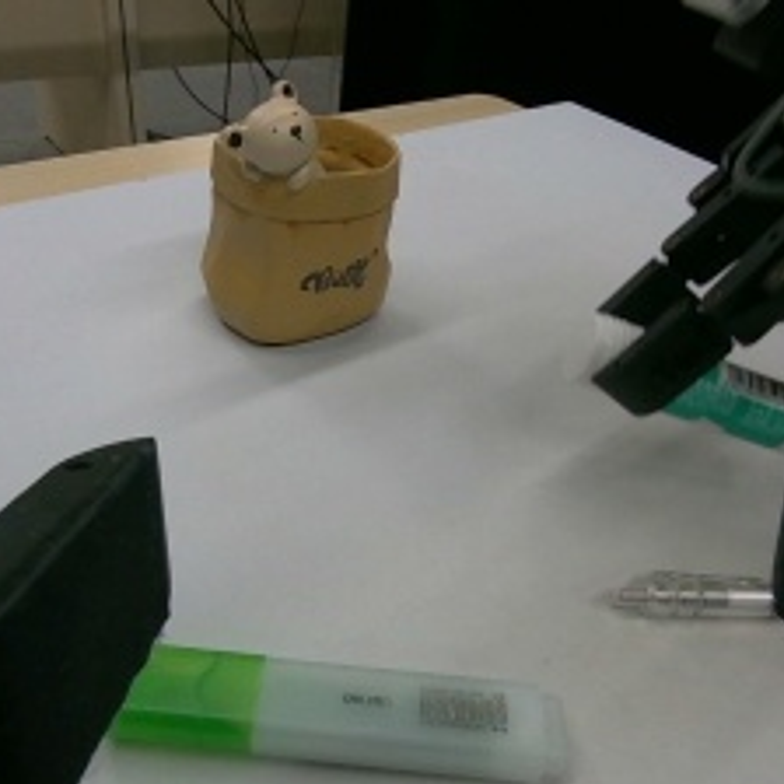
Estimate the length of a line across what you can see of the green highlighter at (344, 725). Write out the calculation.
Actual size ≈ 2.4 cm
Endpoints: (340, 765), (350, 668)
Size in the image = √((350 − 340)² + (765 − 668)²) = 98 px
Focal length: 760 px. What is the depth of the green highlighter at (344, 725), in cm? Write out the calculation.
Depth = focal length × actual size ÷ size in the image = 760 × 2.4 ÷ 98 = 18.6 cm
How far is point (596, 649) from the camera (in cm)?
23.6
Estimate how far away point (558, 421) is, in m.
0.320
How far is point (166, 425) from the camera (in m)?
0.287
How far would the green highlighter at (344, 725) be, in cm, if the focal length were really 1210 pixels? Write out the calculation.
Depth = focal length × actual size ÷ size in the image = 1210 × 2.4 ÷ 98 = 29.6 cm
